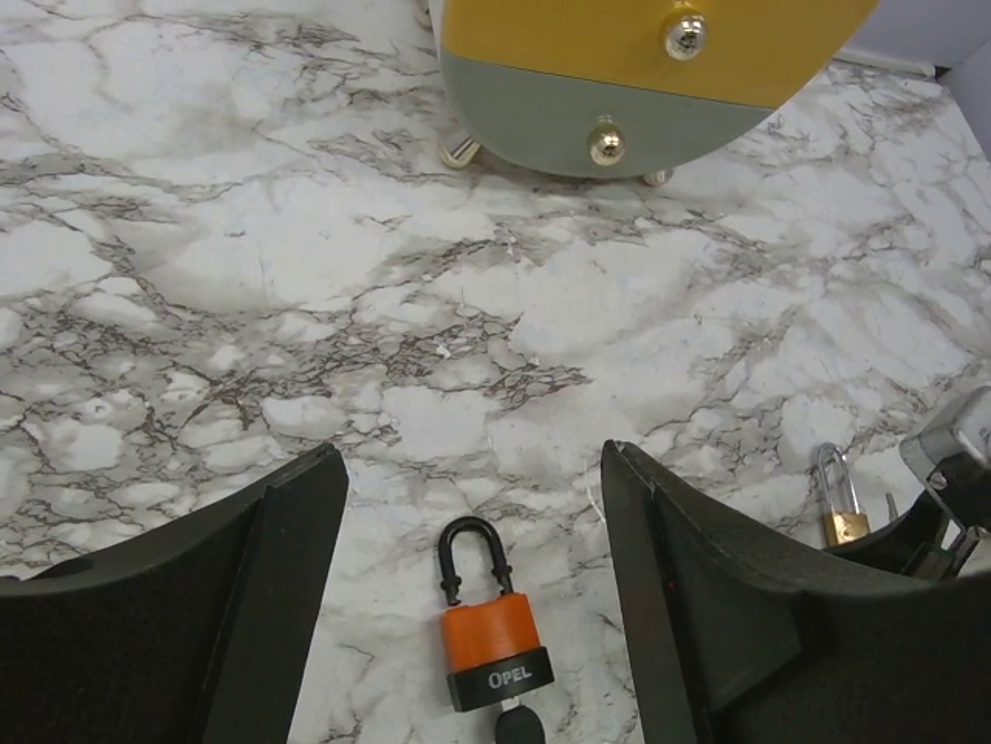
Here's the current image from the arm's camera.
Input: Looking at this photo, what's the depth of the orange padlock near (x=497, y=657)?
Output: ~267 mm
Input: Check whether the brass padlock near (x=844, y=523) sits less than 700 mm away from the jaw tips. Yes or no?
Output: yes
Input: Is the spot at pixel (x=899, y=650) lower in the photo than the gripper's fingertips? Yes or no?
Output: yes
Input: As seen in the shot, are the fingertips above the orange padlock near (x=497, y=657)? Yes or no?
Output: yes
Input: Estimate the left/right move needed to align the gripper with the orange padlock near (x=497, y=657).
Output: right 6 mm
